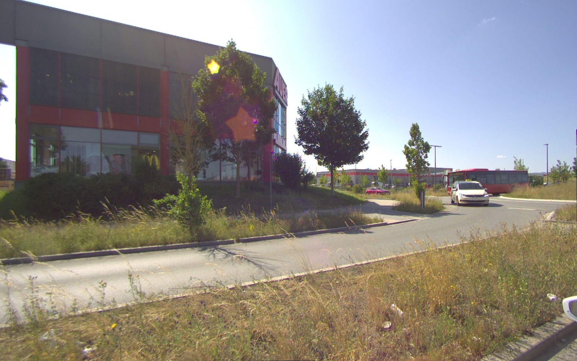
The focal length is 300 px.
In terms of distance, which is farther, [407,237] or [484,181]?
[484,181]

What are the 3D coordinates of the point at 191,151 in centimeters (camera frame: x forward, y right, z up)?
(966, -323, 98)

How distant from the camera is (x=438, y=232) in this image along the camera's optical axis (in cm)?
931

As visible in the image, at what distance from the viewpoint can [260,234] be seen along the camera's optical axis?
9373 millimetres

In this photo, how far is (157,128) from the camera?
21591 millimetres

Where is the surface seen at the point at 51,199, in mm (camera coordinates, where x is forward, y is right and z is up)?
(11705, -9476, -654)

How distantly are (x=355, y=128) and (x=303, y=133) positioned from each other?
4.18 meters

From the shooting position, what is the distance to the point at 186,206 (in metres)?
9.26

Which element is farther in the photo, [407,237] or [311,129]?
[311,129]

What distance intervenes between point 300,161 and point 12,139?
1863 cm

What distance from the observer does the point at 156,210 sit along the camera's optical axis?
1423 cm

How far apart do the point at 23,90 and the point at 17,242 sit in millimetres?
16867

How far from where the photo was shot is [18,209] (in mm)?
12209

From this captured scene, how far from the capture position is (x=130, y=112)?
20.9m

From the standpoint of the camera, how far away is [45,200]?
11.9 m

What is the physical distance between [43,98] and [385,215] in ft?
70.5

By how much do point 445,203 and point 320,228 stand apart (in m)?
14.0

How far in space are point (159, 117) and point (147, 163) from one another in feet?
26.7

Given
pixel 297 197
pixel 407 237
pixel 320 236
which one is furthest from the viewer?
pixel 297 197

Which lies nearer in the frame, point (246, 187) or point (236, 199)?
point (236, 199)

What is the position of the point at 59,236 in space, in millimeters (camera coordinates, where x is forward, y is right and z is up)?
(7249, -5667, -1272)

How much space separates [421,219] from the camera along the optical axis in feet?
42.5

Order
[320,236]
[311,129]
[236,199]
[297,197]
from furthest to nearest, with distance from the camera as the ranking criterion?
[311,129]
[297,197]
[236,199]
[320,236]
